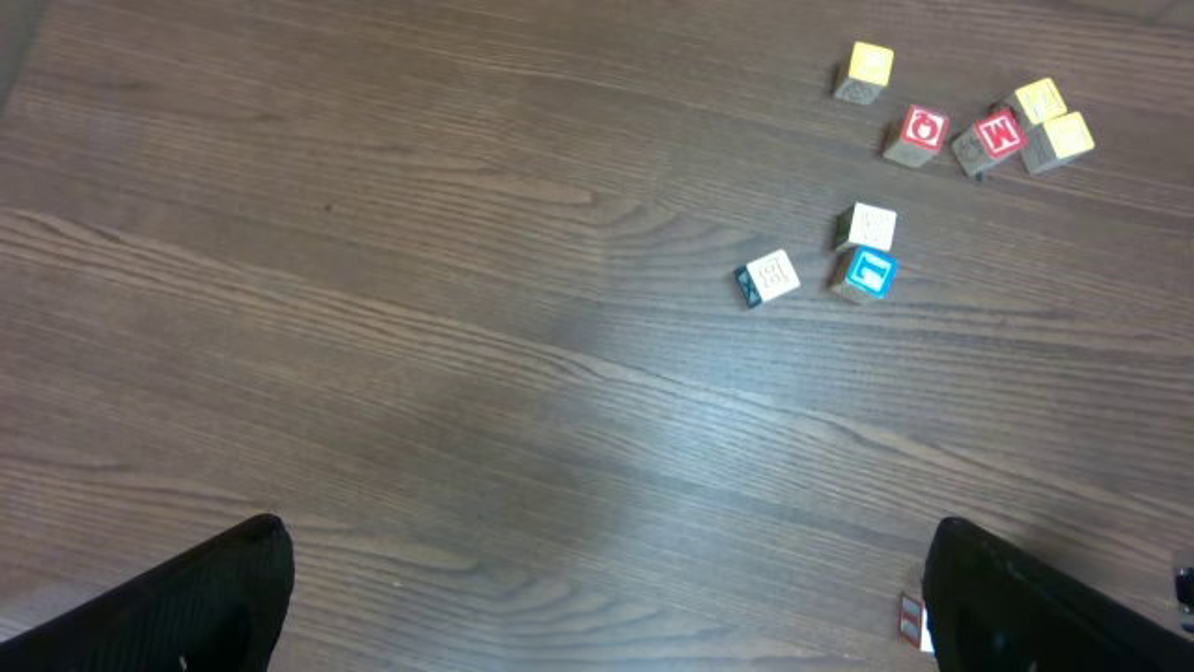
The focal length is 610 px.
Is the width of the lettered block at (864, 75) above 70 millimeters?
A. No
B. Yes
A. No
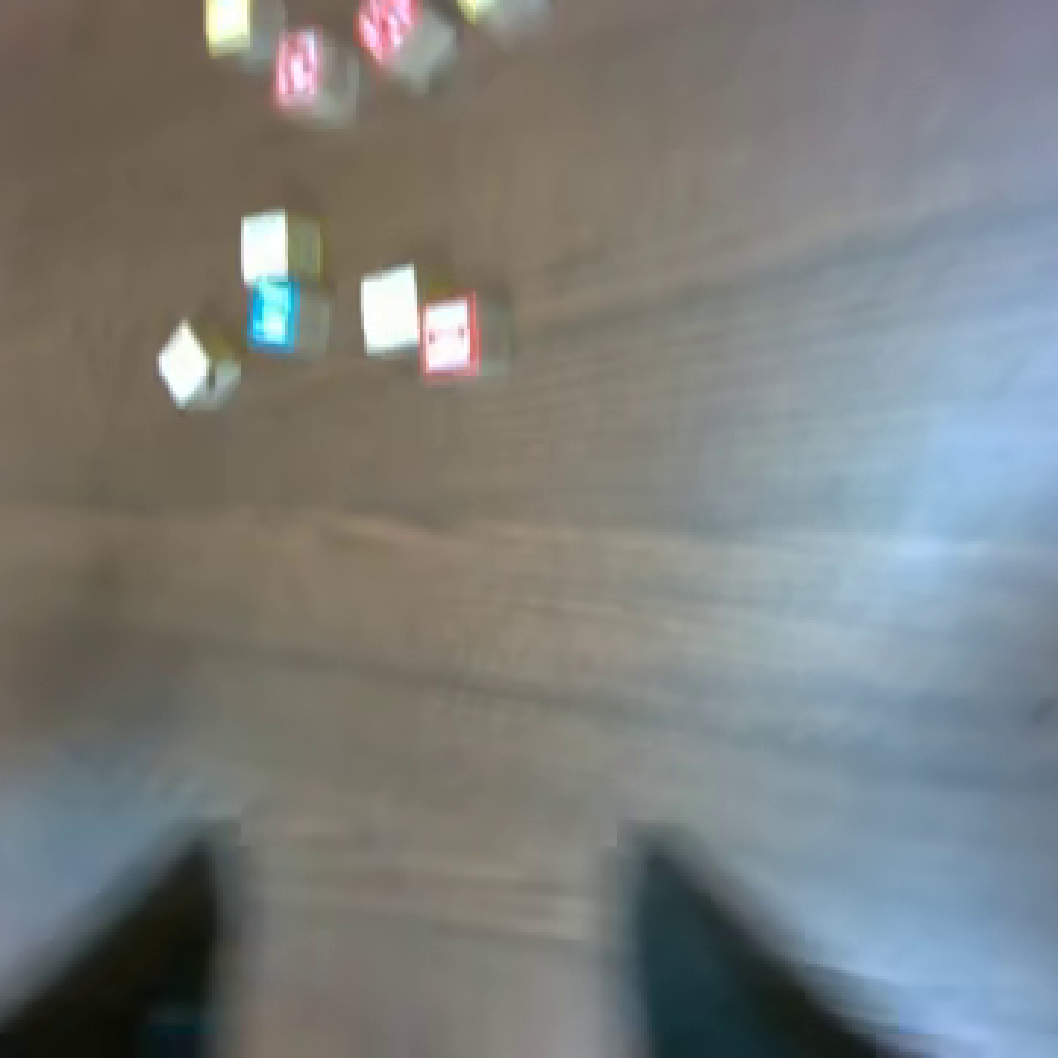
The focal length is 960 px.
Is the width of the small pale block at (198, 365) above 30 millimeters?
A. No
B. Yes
B. Yes
